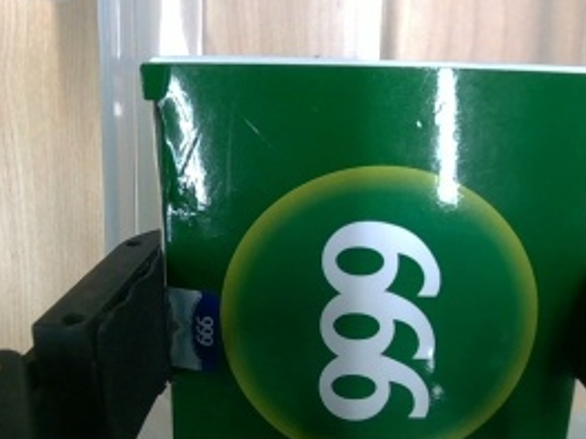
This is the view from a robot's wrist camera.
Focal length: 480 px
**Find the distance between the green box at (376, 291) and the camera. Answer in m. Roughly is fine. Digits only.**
0.08

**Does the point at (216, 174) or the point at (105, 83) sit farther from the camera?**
point at (105, 83)

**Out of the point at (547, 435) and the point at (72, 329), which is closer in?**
point at (72, 329)

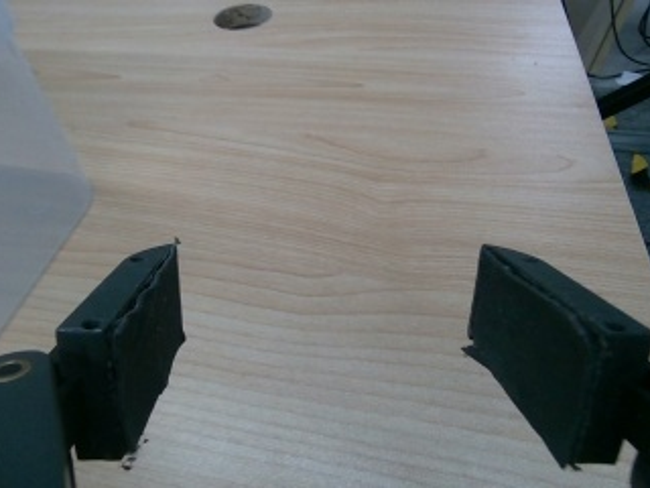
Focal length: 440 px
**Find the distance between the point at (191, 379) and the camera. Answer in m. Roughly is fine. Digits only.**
0.16

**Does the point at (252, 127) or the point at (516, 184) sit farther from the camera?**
point at (252, 127)

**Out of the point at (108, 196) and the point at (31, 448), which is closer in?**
point at (31, 448)

